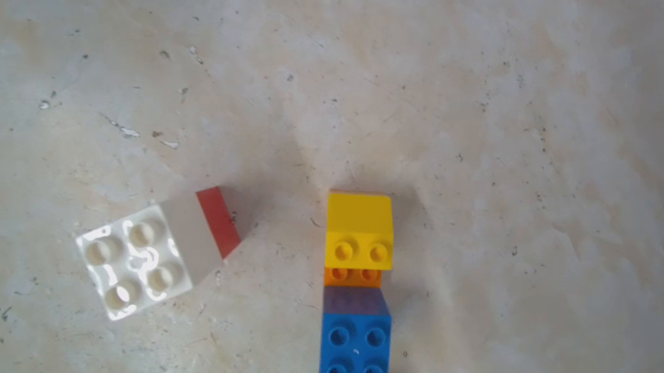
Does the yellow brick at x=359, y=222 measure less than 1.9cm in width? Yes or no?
No
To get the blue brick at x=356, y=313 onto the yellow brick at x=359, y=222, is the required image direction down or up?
Up
